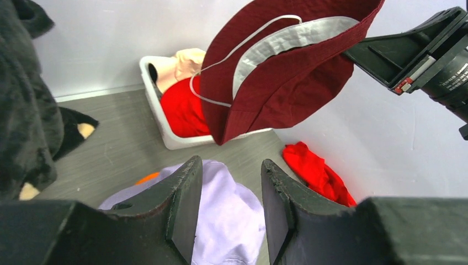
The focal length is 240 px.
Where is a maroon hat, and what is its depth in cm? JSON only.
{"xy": [285, 73], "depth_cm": 29.1}
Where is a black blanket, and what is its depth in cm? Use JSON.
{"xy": [28, 126], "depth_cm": 30.5}
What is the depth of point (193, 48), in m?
0.67
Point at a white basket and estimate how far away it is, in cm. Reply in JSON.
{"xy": [174, 142], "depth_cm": 56.0}
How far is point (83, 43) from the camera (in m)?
0.48
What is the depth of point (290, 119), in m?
0.38
